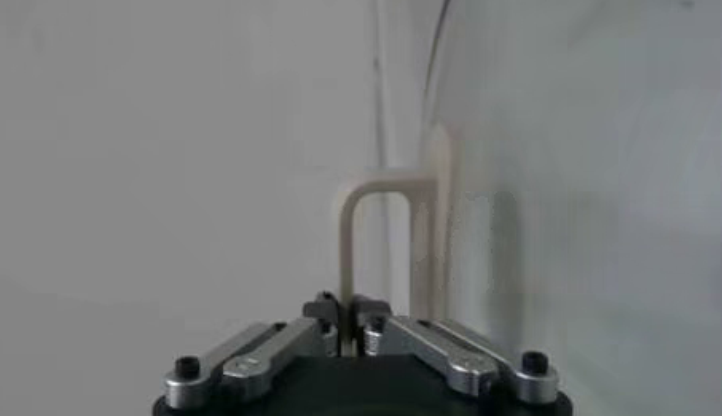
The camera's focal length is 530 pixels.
The z-distance from the camera to the spot at pixel <93, 192> is 53.2 centimeters.
In this image, the depth of the spot at pixel <407, 21> is roughly 39.2 centimeters.
Measured from the camera, the closer of the spot at pixel <134, 62> and the spot at pixel <668, 273> is the spot at pixel <668, 273>.
